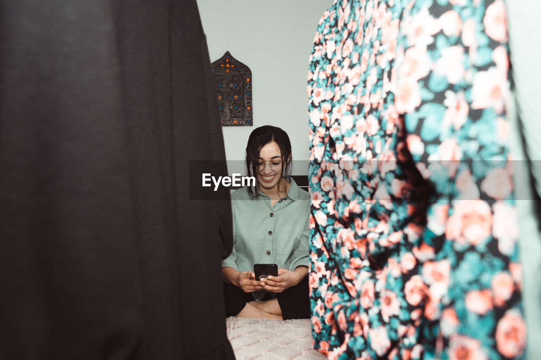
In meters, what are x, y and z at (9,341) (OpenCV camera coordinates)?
(-0.27, 0.17, 0.34)

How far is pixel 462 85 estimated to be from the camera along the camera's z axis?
393mm

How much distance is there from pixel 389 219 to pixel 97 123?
0.45 m

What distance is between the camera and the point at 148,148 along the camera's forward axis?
48 centimetres

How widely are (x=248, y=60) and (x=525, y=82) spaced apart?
6.39 feet

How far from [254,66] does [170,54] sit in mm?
1669

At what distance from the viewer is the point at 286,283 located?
1160 mm

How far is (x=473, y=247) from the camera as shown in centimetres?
37

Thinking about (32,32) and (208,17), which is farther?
(208,17)

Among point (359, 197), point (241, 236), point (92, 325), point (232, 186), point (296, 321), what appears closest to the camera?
point (92, 325)

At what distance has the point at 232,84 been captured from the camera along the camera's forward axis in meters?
2.10

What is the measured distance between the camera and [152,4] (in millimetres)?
501

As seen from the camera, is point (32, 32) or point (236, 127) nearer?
point (32, 32)

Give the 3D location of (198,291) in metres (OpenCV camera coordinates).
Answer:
(-0.12, 0.19, 0.54)

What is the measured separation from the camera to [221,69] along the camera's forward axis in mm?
2086

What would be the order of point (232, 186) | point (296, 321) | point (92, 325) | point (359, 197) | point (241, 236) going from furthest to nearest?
point (232, 186), point (241, 236), point (296, 321), point (359, 197), point (92, 325)

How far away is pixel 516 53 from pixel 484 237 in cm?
21

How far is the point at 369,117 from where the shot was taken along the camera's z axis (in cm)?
58

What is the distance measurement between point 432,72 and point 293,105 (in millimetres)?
1771

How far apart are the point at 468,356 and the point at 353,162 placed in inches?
14.3

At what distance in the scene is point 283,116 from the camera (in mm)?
2139

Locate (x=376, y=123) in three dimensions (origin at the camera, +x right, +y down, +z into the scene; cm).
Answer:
(18, -10, 56)

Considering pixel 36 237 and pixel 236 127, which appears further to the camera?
pixel 236 127
